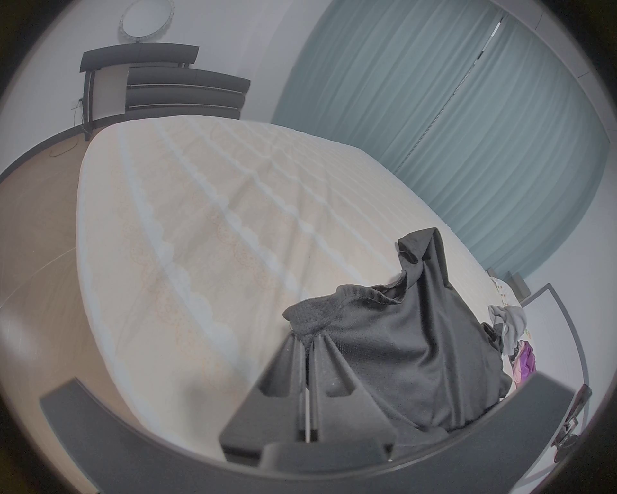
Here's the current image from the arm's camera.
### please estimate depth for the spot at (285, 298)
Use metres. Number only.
0.139

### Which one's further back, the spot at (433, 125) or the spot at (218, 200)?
spot at (433, 125)

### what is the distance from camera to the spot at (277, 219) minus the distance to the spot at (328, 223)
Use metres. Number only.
-0.044

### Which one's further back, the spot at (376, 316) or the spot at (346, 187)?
spot at (346, 187)

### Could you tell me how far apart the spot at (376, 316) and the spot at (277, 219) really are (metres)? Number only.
0.157

